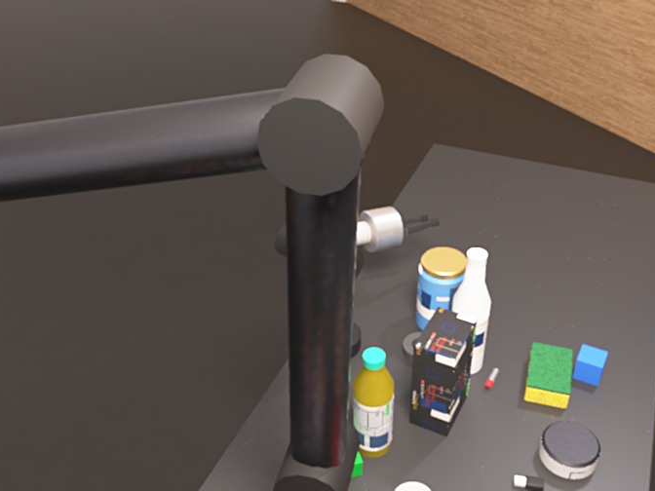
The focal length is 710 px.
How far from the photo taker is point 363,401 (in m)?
0.998

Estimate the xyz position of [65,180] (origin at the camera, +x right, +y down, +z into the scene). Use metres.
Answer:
(-0.223, -0.055, 0.621)

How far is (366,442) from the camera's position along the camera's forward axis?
3.428 ft

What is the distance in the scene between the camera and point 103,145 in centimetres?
60.2

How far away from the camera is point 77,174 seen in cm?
61.5

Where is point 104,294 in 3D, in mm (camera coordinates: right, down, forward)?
(-794, 176, 2592)

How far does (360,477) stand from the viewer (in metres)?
1.033

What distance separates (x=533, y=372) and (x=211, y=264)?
1764mm

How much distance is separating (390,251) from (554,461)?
0.595m

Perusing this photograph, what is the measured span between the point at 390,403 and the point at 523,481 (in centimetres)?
22.2

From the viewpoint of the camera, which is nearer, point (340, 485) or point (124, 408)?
point (340, 485)

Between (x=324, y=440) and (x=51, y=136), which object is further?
(x=324, y=440)

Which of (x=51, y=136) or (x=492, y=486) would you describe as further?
(x=492, y=486)

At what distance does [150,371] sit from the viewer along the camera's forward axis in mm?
2271

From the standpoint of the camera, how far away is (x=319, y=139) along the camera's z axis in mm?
556

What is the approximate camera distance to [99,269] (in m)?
2.716

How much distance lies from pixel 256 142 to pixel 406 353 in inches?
28.54

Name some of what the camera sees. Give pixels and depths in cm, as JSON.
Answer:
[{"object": "sponge", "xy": [549, 375], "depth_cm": 113.4}, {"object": "can", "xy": [569, 450], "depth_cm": 101.4}, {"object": "jar", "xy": [439, 282], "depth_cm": 119.7}, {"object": "plug", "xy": [530, 482], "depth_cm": 99.9}]
